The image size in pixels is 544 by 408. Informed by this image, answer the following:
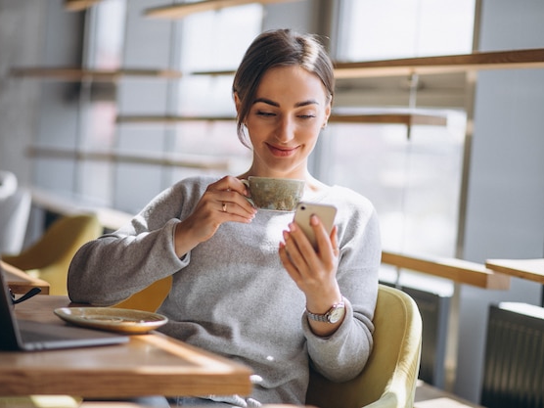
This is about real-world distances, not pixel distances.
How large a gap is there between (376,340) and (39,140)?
243 inches

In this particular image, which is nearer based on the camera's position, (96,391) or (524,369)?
(96,391)

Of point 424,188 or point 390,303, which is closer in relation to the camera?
point 390,303

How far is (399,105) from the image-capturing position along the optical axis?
3744 millimetres

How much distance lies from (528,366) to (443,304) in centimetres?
47

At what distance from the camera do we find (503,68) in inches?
95.5

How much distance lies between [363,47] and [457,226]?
4.03ft

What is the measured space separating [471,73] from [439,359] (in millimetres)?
1080

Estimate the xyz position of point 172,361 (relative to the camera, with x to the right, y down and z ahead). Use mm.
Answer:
(-153, 243, 1308)

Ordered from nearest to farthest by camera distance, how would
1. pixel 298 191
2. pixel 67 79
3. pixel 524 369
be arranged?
1. pixel 298 191
2. pixel 524 369
3. pixel 67 79

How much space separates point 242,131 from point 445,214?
1.55 meters

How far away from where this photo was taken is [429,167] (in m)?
3.52

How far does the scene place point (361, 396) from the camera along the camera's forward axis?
1.82 meters

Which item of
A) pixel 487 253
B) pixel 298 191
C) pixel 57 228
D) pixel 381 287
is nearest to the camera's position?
pixel 298 191

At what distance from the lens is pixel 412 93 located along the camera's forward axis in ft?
9.98

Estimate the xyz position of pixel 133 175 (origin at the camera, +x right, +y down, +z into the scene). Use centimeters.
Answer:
(-101, -21, 617)

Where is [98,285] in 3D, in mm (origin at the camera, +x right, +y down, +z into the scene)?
(-378, 177, 1847)

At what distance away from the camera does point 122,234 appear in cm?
193

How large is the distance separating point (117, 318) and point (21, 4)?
6.38m

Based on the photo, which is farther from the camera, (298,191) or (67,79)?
(67,79)

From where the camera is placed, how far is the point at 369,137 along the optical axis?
12.8 feet

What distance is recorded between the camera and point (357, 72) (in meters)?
3.03

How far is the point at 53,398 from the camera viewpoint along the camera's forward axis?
7.50 feet
